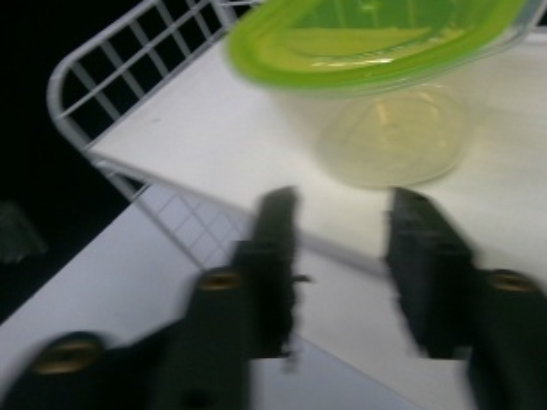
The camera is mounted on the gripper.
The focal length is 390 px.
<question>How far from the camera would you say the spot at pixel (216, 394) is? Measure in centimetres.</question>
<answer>4.8</answer>
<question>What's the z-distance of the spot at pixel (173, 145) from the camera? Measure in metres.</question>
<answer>0.236</answer>
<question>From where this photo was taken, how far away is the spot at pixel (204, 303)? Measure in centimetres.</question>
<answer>6.6</answer>
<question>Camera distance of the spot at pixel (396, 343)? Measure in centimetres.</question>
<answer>29.2</answer>
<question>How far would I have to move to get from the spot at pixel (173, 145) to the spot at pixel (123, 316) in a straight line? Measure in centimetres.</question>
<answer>27.1</answer>
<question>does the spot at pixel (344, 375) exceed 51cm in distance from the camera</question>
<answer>no</answer>
